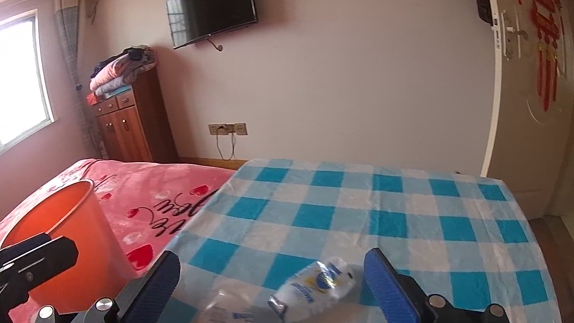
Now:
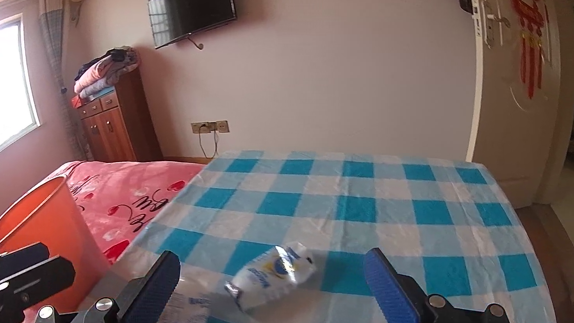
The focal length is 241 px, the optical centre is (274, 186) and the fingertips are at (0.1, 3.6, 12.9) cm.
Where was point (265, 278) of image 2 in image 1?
[309, 294]
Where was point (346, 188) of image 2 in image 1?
[377, 202]
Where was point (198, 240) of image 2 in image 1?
[234, 251]
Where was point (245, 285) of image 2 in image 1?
[290, 300]
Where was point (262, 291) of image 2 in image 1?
[306, 306]
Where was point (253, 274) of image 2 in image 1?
[297, 290]
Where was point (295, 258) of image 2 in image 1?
[336, 274]
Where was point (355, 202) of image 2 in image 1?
[386, 216]
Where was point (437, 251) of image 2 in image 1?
[463, 266]
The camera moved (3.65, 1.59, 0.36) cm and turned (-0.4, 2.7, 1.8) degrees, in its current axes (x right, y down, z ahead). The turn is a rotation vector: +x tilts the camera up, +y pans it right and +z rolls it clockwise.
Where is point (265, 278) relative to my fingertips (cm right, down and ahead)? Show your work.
In image 1: (309, 294)
Lens distortion: too large to triangulate
Depth by eye ≈ 22.1 cm
Right of the camera ≈ -0.9 cm
Down from the camera ≈ 8.9 cm
Offset = (right, down, depth) - fingertips = (-0.9, 8.9, 22.1) - (0.1, 3.6, 12.9) = (-1.0, 5.3, 9.2) cm
Between the fingers? no
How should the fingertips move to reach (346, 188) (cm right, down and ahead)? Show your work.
In image 1: (377, 202)
Lens distortion: too large to triangulate
Depth by eye ≈ 36.5 cm
Right of the camera ≈ 11.2 cm
Down from the camera ≈ 0.2 cm
Offset = (right, down, depth) - fingertips = (11.2, 0.2, 36.5) - (0.1, 3.6, 12.9) = (11.1, -3.4, 23.6) cm
Between the fingers? no
